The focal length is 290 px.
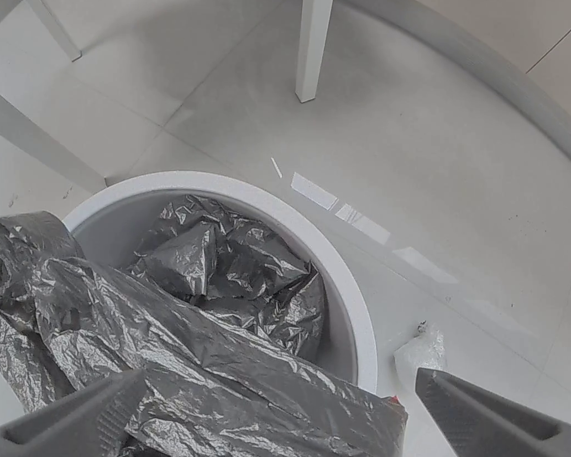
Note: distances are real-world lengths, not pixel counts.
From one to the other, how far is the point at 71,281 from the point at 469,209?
52.4 centimetres

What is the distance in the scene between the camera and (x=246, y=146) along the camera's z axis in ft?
1.414

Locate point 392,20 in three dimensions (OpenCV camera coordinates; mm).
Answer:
(231, -442, 509)

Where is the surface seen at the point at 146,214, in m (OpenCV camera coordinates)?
(-0.088, -0.009, 0.170)

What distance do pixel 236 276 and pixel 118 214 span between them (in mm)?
85

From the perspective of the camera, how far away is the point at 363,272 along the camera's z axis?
407mm

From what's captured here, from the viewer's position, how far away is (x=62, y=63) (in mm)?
457

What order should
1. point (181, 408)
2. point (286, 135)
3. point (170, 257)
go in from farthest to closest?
point (286, 135), point (170, 257), point (181, 408)

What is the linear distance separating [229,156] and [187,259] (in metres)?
0.306

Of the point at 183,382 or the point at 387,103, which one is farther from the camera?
the point at 387,103

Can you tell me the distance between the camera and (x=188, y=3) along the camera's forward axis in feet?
1.634

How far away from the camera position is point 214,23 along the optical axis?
1.596 ft

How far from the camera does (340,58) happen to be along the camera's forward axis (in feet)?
1.582

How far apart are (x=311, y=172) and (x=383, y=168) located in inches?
4.61

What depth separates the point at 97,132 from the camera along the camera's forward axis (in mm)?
425

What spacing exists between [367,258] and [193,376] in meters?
0.349

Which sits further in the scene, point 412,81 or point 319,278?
point 412,81

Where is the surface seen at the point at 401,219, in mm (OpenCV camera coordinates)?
(179, -15, 425)

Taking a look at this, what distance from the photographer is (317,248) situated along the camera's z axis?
0.161 meters

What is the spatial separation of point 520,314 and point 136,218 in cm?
57.6

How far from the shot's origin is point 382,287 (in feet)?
1.326

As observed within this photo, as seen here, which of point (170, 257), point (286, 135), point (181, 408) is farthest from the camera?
point (286, 135)

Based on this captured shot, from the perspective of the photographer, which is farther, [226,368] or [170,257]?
[170,257]
